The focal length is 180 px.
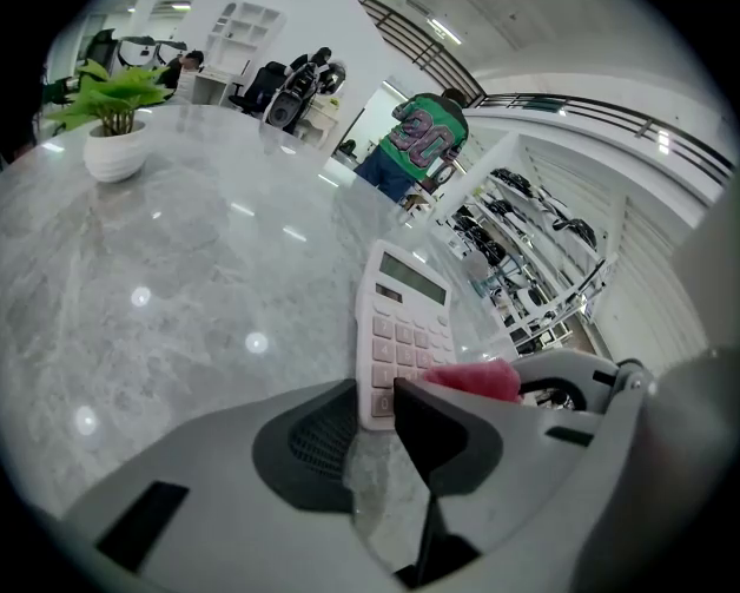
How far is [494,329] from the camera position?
463mm

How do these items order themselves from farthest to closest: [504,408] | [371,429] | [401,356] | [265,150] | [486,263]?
[486,263] > [265,150] > [401,356] > [371,429] > [504,408]

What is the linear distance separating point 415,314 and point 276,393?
0.125 metres

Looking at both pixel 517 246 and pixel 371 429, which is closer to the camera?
pixel 371 429

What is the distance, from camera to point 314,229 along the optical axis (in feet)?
0.598

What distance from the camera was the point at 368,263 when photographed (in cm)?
15.0

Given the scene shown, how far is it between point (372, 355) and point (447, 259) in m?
0.513

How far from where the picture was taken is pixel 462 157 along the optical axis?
12.101 feet

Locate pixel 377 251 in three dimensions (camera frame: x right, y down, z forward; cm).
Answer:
(0.7, -3.9, 15.1)

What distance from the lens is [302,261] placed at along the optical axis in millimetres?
145

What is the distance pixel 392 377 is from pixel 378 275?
0.081m

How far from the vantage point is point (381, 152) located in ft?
3.696

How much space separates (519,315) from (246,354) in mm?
1826

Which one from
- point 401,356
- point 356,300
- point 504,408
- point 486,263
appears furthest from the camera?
point 486,263

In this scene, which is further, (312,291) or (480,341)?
(480,341)

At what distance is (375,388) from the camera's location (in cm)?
10.2

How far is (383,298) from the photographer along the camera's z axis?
142mm

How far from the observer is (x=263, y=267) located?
0.117 m

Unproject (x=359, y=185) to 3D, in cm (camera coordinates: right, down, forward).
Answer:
(-2.6, -28.5, 41.1)

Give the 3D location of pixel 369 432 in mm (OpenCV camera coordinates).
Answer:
(-1, 86, 97)

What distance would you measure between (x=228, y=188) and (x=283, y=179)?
9.1 centimetres

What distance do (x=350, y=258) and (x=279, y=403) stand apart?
0.154m
